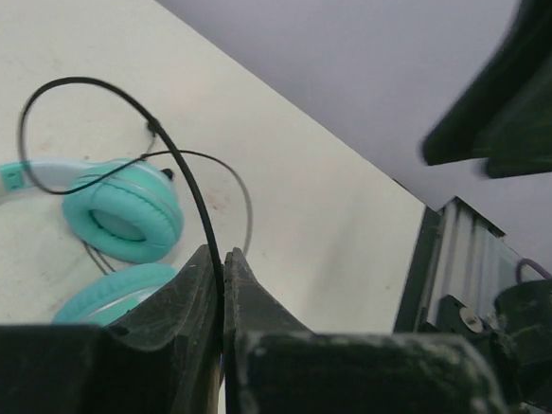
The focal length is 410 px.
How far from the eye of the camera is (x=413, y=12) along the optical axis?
54.2 centimetres

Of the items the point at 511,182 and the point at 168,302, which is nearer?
the point at 168,302

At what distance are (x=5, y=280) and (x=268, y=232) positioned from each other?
24.0 cm

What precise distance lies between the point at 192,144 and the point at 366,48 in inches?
11.75

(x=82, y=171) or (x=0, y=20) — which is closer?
(x=82, y=171)

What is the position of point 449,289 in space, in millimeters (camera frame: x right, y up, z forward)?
(208, -100, 516)

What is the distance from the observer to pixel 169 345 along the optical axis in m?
0.060

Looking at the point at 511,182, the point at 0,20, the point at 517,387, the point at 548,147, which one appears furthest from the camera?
the point at 511,182

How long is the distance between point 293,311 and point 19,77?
0.353 m

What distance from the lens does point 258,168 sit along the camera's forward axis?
1.572ft

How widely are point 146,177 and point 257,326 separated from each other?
0.766 feet

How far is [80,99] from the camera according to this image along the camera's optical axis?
0.407 meters

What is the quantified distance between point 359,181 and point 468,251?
181mm

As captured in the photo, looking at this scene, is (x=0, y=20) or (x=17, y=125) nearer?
(x=17, y=125)

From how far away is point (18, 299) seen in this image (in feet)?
0.875

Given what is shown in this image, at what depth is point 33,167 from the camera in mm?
293

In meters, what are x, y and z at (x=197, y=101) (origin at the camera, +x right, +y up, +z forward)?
(-0.098, 0.130, 0.499)

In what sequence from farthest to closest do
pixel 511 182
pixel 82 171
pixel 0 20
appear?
pixel 511 182 > pixel 0 20 > pixel 82 171

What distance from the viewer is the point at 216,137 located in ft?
1.557

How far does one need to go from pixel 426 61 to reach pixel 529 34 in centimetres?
39.4

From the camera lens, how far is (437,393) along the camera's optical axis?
3.1cm

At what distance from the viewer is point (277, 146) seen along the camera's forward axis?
52.4cm

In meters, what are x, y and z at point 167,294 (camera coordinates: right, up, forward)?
(-0.026, -0.021, 0.095)
